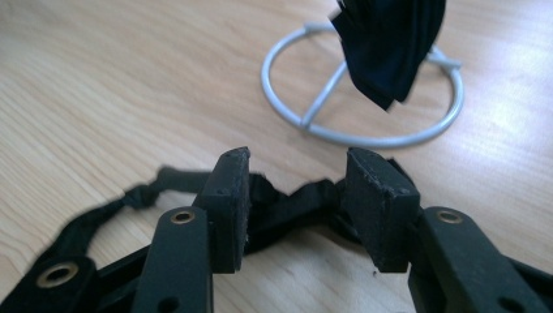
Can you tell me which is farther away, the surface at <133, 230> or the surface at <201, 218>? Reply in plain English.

It would be the surface at <133, 230>.

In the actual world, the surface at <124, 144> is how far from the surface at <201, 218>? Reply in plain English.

0.126 metres

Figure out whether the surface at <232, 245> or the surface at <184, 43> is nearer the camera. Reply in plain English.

the surface at <232, 245>

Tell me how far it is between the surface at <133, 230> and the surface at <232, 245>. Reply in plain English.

Around 0.083 metres, point to point.

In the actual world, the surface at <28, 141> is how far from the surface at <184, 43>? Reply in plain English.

I get 0.129 metres.

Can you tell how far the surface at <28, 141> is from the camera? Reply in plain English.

Roughly 0.171 metres.

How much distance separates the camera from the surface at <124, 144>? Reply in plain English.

Its depth is about 0.168 metres.

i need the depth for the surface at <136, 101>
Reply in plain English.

Close to 0.191 metres.

